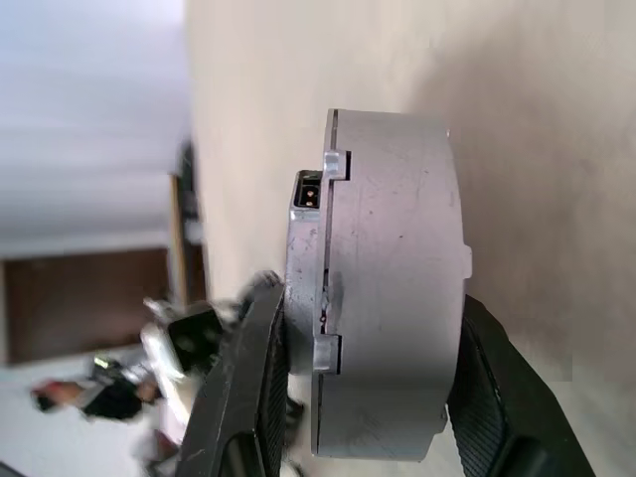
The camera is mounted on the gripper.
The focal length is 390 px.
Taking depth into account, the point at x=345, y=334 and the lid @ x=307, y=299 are 1cm apart.
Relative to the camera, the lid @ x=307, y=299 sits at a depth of 8cm.
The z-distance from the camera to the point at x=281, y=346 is 8cm.
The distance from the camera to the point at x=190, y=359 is 23cm.
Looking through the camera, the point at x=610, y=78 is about 9cm away.
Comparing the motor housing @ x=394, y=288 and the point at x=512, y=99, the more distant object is the point at x=512, y=99.
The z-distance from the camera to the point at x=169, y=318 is 24cm.
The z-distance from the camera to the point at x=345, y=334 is 7cm.
